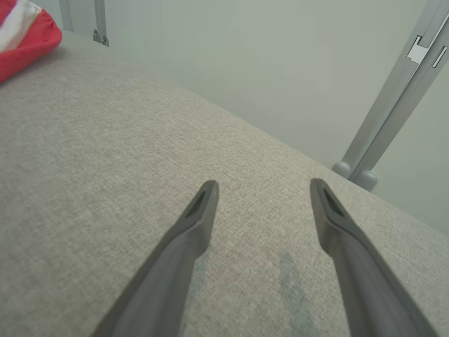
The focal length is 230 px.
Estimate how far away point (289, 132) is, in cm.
54.3
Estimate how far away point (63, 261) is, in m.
0.091
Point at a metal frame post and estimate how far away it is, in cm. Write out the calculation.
Location: (405, 89)
Opposite edges: (389, 74), (424, 94)
Apparent size = √((424 - 389)² + (94 - 74)²) = 40 px
Real size ≈ 6.7 cm
Distance = focal length · real size / apparent size = 230 · 6.7 / 40 = 38.5 cm
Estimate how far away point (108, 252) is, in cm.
9.8
